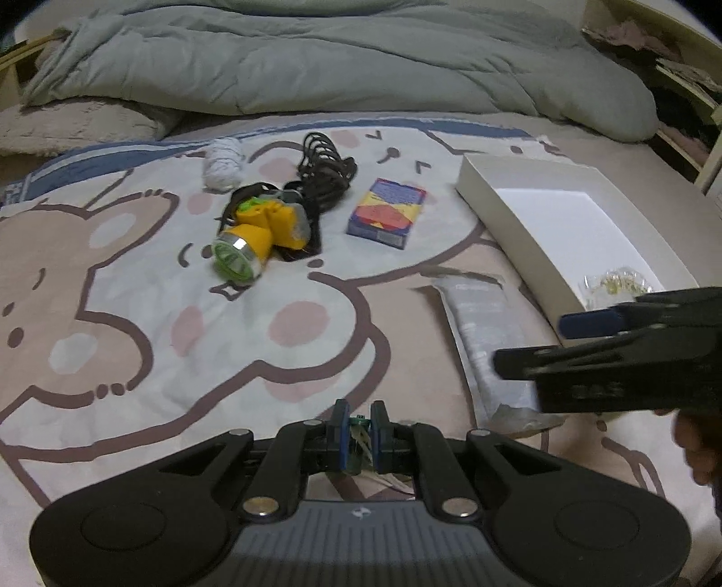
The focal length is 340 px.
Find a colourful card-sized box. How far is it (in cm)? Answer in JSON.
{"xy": [388, 212], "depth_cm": 32.3}
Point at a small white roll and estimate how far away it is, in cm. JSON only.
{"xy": [224, 163], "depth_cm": 33.5}
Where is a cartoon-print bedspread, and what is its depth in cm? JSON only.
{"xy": [136, 316], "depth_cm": 24.7}
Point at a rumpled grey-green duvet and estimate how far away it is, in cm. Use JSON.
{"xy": [339, 59], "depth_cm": 48.0}
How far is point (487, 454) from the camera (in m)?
0.08
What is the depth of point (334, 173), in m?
0.30
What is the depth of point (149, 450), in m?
0.18
